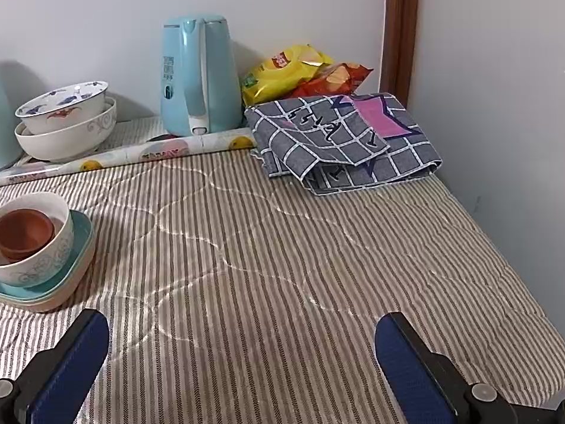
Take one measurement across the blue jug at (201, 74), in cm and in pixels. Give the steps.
True size ≈ 12.6 cm
Edges: (161, 79), (236, 70)
Size in the image = √((236 - 161)² + (79 - 70)²) = 76 px
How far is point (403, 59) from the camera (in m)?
0.699
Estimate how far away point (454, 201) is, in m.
0.476
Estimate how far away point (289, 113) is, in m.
0.551
